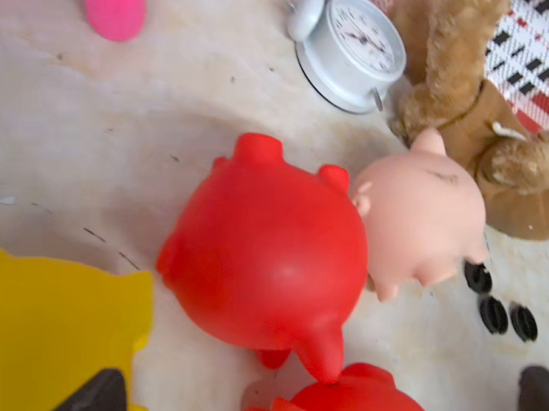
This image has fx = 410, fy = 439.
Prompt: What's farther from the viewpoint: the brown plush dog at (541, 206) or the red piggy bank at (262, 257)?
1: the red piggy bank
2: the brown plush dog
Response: 2

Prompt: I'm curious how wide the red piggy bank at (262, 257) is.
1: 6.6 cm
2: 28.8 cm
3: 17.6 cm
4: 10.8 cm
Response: 4

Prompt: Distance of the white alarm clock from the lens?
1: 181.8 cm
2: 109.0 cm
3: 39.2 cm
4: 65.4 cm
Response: 3

